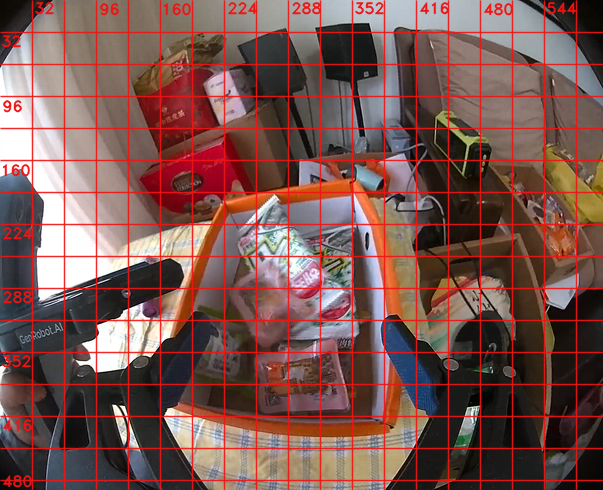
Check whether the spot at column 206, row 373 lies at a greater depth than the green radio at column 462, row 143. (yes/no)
no
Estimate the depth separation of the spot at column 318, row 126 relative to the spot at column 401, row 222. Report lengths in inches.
Just about 22.9 in.
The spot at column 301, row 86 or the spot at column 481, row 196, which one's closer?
I'd say the spot at column 481, row 196.
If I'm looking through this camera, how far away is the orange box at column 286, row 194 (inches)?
The depth is 10.7 in.
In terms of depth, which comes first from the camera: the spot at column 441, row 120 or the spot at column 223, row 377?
The spot at column 223, row 377 is closest.
